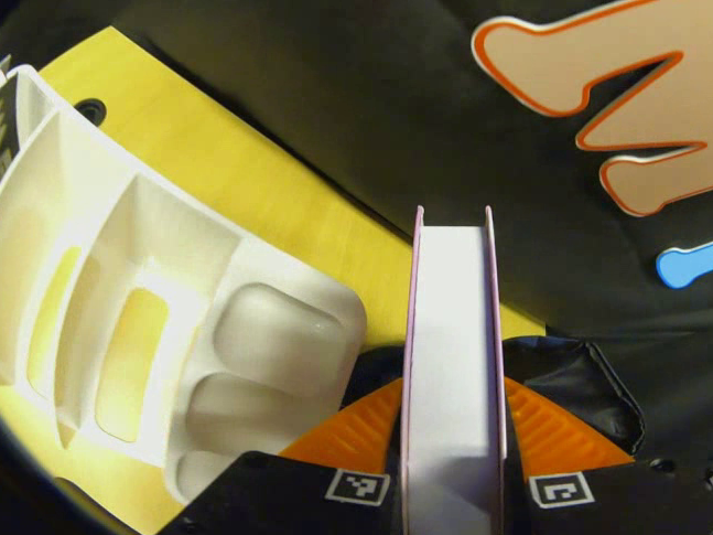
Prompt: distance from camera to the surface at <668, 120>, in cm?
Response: 17.0cm

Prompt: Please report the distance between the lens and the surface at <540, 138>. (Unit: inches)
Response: 10.1in

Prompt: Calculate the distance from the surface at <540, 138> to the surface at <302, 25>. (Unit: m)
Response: 0.236m

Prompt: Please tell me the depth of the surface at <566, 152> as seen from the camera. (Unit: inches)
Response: 10.2in

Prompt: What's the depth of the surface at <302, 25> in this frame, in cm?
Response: 22.3cm

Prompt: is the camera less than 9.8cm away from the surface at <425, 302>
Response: no

